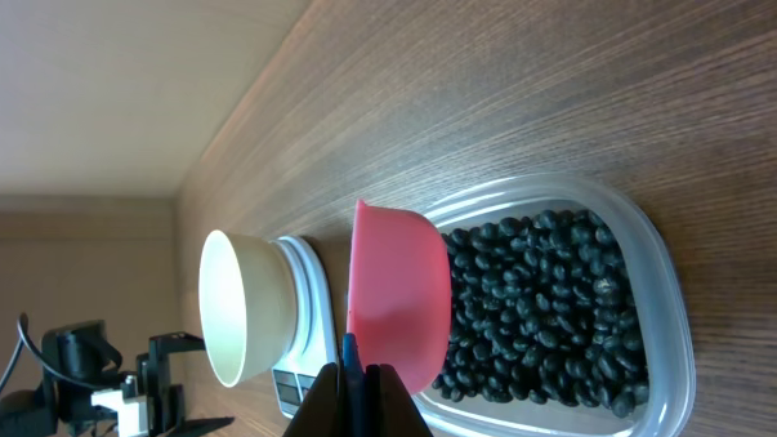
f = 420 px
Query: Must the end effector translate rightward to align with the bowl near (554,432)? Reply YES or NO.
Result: YES
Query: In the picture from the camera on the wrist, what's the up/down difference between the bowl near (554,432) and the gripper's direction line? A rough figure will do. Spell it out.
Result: Eighty-six millimetres down
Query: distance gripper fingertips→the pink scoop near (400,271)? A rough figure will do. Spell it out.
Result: Forty-eight millimetres
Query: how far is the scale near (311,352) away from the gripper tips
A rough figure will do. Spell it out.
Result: Three hundred sixty-nine millimetres
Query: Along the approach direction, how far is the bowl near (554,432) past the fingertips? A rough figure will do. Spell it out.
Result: Fifty-eight millimetres
